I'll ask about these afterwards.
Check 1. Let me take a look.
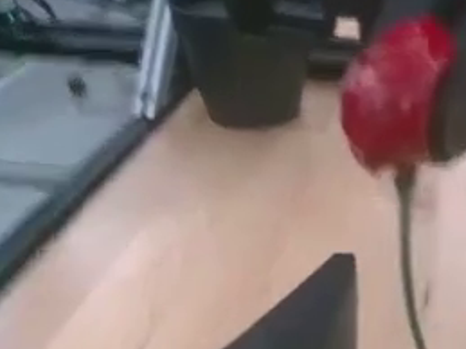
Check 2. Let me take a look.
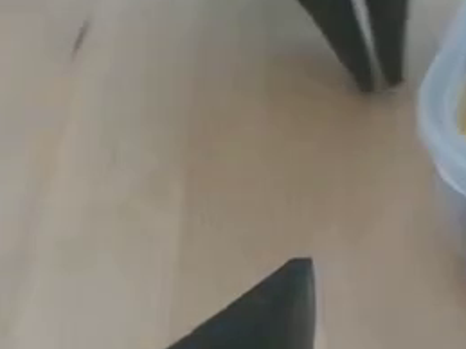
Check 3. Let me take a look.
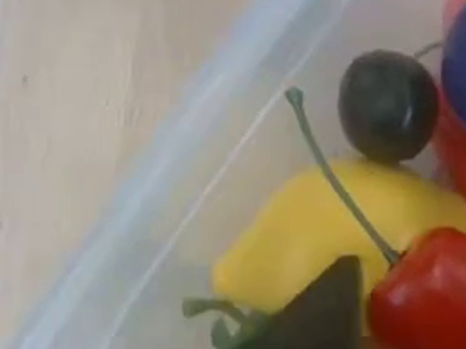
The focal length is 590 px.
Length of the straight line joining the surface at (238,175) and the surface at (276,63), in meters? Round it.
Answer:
0.04
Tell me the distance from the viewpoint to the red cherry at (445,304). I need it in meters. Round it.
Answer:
0.09
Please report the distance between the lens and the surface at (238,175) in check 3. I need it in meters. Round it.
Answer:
0.18
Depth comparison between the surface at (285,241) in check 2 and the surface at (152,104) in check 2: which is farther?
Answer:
surface at (152,104) in check 2
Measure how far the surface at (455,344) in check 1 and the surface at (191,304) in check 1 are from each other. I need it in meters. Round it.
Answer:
0.14
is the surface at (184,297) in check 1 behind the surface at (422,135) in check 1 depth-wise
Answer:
yes
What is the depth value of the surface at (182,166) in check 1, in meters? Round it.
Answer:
0.46
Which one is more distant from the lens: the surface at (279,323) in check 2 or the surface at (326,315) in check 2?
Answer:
surface at (326,315) in check 2
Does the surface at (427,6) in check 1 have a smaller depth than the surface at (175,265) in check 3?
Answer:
yes
